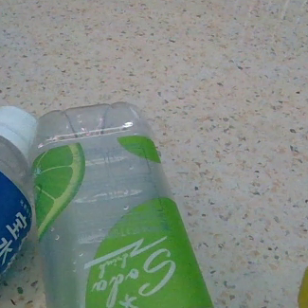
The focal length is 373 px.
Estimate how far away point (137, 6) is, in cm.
33.1
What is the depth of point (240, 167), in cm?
21.7
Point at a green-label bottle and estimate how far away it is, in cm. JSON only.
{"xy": [118, 257], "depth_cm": 12.0}
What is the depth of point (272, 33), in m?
0.305
